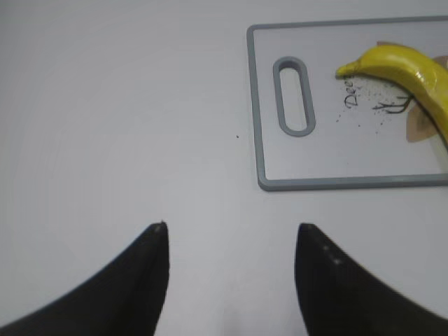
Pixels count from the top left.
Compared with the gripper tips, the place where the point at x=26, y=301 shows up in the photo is lower.
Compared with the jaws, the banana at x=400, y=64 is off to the right.
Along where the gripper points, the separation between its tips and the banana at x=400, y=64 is 28.1 cm.
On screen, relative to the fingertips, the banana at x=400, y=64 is higher.
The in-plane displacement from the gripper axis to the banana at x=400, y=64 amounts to 18.3 cm to the right and 3.7 cm up.
